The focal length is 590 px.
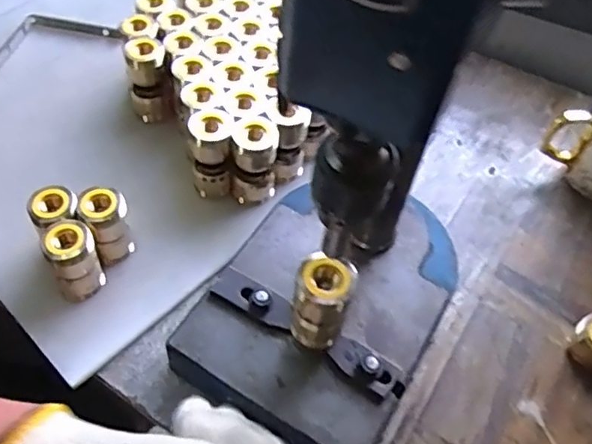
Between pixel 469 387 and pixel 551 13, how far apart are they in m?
0.429

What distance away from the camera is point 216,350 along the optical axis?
46.2 cm

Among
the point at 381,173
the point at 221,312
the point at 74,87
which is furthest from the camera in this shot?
the point at 74,87

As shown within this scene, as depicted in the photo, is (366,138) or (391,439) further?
(391,439)

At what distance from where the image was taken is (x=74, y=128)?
0.651 metres

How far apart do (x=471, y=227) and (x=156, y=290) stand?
320 millimetres

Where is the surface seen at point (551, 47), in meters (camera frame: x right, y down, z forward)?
(0.307, -0.212, 0.748)

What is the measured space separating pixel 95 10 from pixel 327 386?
630 mm

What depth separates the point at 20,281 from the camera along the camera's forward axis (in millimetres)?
535

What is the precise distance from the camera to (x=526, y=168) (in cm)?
67.6

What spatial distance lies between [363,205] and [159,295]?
28.4 centimetres

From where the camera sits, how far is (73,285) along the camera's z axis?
50.6 centimetres

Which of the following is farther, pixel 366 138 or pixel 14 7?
pixel 14 7

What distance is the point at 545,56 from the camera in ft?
2.481

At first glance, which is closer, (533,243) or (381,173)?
(381,173)

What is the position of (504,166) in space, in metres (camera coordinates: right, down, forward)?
(0.227, -0.061, 0.675)

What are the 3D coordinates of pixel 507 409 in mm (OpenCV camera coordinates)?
(173, 154, 513)

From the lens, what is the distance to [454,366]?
533 mm

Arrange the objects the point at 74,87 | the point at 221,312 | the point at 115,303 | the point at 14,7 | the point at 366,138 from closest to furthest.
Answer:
the point at 366,138 < the point at 221,312 < the point at 115,303 < the point at 74,87 < the point at 14,7

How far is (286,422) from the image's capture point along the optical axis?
1.435 ft

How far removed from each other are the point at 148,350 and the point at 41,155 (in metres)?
0.263

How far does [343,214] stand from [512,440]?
293 millimetres

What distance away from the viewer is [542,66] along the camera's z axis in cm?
76.5
